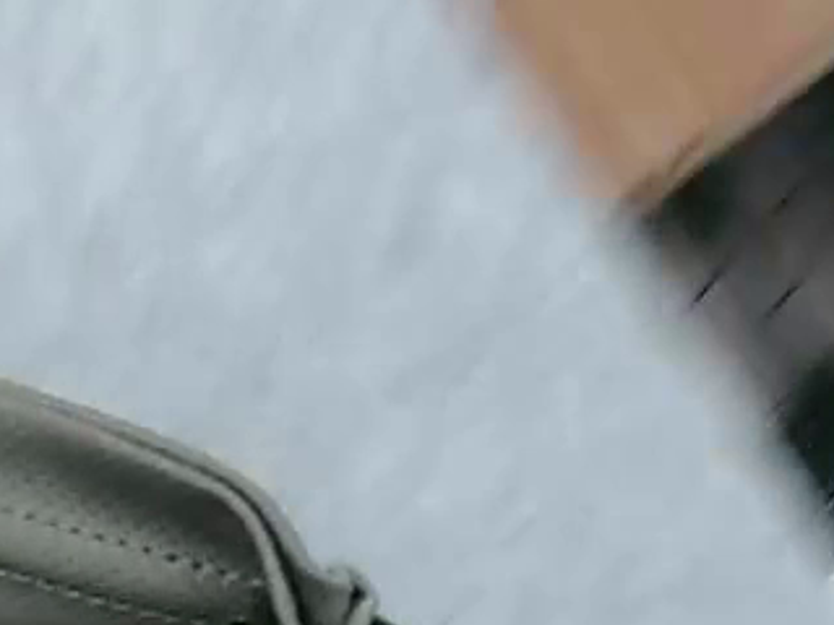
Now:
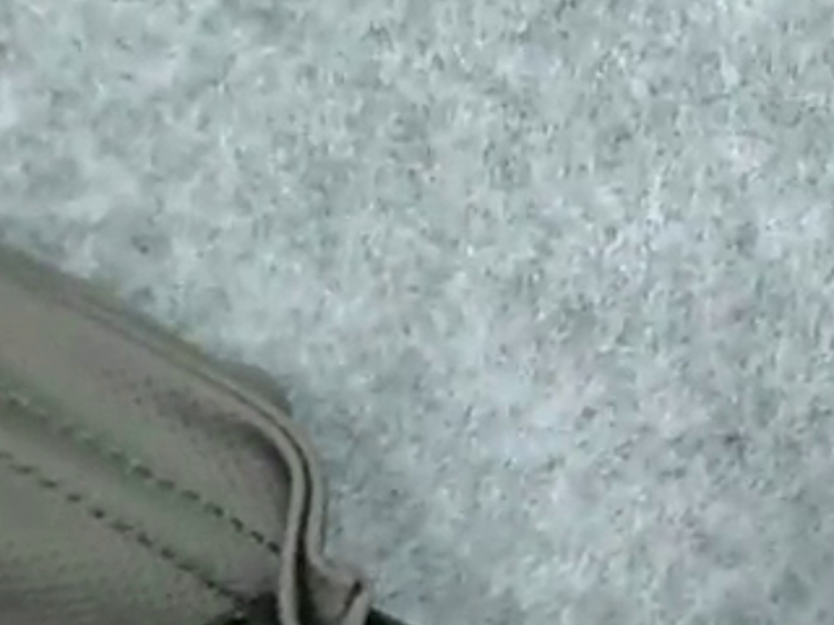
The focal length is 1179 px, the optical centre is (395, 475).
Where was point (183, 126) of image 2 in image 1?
out of view
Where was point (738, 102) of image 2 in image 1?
out of view
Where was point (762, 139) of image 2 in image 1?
out of view
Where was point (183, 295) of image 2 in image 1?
out of view
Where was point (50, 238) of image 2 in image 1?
out of view
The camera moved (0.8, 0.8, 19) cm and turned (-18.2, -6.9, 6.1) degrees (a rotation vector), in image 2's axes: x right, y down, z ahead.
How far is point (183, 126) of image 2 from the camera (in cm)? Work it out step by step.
In image 1: out of view, so can't triangulate
Depth by eye ≈ 13.2 cm
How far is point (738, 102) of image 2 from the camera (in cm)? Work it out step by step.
In image 1: out of view, so can't triangulate
Depth by eye ≈ 15.1 cm
